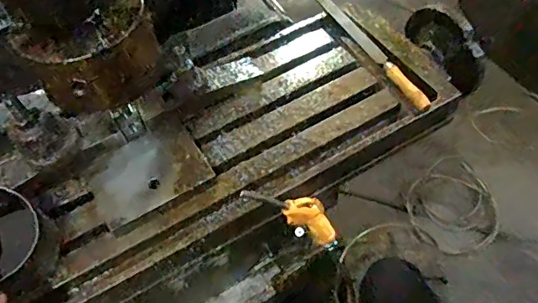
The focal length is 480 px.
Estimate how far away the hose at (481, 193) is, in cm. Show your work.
Edges: (426, 171), (490, 243)
Actual size ≈ 30.4 cm
Size in the image = √((490 − 426)² + (243 − 171)²) = 96 px
Depth = focal length × actual size ÷ size in the image = 480 × 30.4 ÷ 96 = 152.0 cm
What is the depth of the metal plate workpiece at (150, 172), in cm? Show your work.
Edges: (96, 215), (204, 155)
Actual size ≈ 14.5 cm
Size in the image = √((204 − 96)² + (215 − 155)²) = 124 px
Depth = focal length × actual size ÷ size in the image = 480 × 14.5 ÷ 124 = 56.1 cm
